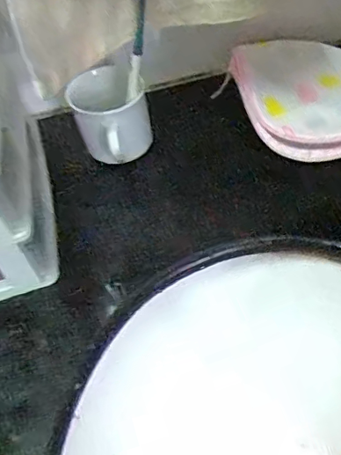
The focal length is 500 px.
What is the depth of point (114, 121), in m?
0.495
